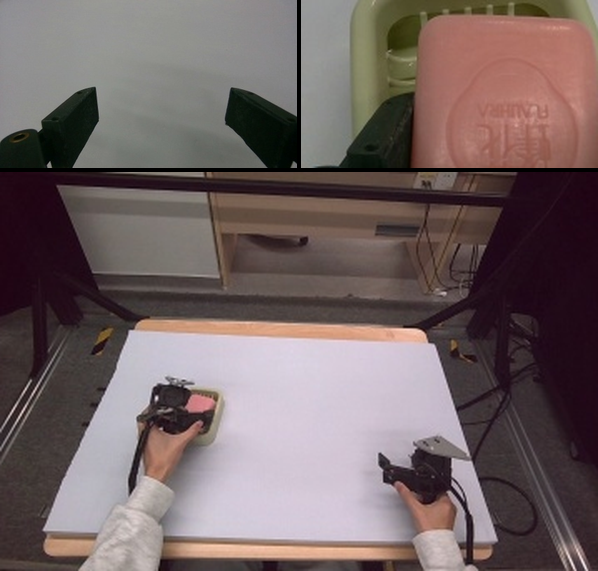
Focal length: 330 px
Input: how far the pale green soap dish located at (376, 12) from the spot at (589, 66)
No need to be exact. Answer in a sentence.
Output: Between the pale green soap dish located at (376, 12) and the spot at (589, 66), the distance is 7 cm.
Input: the depth at the pink soap bar located at (505, 144)? No need to be exact. Answer in a sentence.
Output: The pink soap bar located at (505, 144) sits 7 cm from the camera.
Input: What distance is the spot at (493, 165) from the camera at? No need to be exact. Answer in a sentence.
Output: The image puts the spot at (493, 165) at a depth of 7 cm.
Input: Does the pale green soap dish located at (376, 12) fall at a range of less than 20 cm from the camera? (yes/no)
Output: Yes.
Input: Check: the spot at (443, 20) nearer than 11 cm to camera? (yes/no)
Output: Yes.
Input: What's the 3D distance the pink soap bar located at (505, 144) to the spot at (339, 158)? No need to be exact. Answer in a sentence.
Output: Taking depth into account, the pink soap bar located at (505, 144) and the spot at (339, 158) are 8 cm apart.
Input: Which is nearer to us in this shot, the spot at (513, 115) or the spot at (339, 158)? Answer in a sentence.
Output: Weighing the spot at (513, 115) against the spot at (339, 158) for camera distance, the nearer is the spot at (513, 115).
